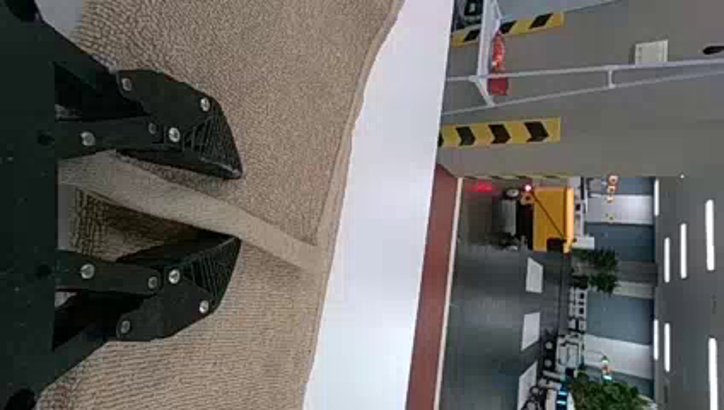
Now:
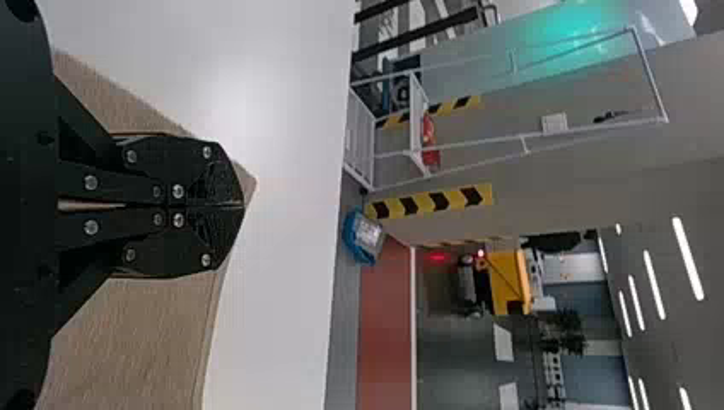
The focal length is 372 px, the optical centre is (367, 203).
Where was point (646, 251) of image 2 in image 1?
[710, 202]
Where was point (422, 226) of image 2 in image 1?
[476, 158]
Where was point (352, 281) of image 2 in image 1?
hidden
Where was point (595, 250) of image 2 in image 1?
[648, 193]
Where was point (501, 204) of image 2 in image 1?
[567, 142]
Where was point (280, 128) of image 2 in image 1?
[392, 71]
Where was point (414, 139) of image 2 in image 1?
[481, 63]
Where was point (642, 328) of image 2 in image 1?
[683, 276]
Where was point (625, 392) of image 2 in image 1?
[648, 332]
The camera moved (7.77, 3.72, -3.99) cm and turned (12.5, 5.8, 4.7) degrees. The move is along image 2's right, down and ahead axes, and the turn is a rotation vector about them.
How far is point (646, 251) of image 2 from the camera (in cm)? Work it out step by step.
In image 1: (710, 202)
Lens distortion: small
Corrected for the turn = (710, 202) rotated by (-12.5, -5.8, -4.7) degrees = (652, 256)
Parallax in x = 652 − 646 = 6 px, too small to triangulate
Depth ≈ 722.4 cm
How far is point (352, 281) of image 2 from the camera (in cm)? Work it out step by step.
In image 1: hidden, so can't triangulate
Depth ≈ 219.2 cm
